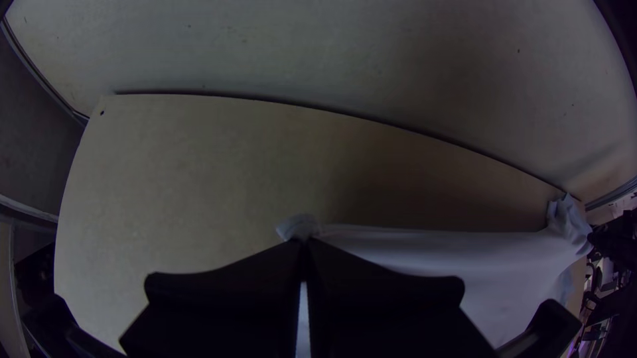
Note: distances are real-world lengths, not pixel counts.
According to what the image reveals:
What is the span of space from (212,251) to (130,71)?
0.224 m

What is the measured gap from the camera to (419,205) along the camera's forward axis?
7.91 inches

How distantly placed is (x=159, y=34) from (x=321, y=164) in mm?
198

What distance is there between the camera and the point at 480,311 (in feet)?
0.565

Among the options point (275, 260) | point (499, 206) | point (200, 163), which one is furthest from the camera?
point (499, 206)

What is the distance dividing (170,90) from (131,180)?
0.374 ft

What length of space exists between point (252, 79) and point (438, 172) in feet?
0.704

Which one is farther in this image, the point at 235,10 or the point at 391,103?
the point at 391,103

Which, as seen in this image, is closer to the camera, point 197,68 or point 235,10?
point 235,10

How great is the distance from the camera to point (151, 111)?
0.656ft

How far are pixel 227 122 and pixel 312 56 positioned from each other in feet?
0.325

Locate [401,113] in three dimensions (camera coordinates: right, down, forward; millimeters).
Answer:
(103, -72, 219)

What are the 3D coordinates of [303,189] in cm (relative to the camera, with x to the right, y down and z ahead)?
(0.0, 0.6, 19.3)

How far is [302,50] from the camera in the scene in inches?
6.55

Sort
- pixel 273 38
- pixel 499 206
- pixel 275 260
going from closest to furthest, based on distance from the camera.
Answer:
pixel 275 260
pixel 273 38
pixel 499 206

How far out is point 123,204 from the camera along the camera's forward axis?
0.167 meters

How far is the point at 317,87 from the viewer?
206mm

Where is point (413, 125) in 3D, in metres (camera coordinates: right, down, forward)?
(0.123, -0.064, 0.233)

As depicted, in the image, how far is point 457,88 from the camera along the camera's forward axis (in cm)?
16.7

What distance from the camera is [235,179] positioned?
0.189 m

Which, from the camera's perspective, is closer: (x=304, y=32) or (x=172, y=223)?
(x=304, y=32)

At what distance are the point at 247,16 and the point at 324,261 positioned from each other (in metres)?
0.173

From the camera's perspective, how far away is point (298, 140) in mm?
207
